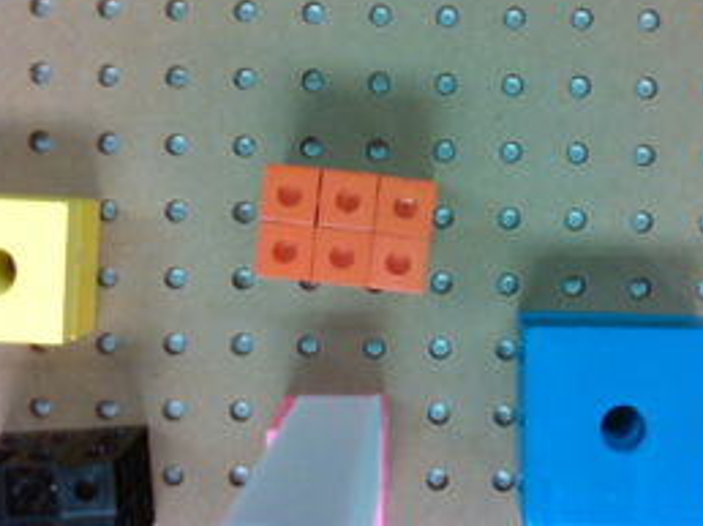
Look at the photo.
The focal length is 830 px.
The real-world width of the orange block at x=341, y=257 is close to 0.017 metres.
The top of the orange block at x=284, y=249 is 0.039 metres above the table.
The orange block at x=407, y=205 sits 0.284 metres from the camera.
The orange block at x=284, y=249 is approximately 0.018 metres in width.
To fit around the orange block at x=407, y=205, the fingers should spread 0.017 metres.
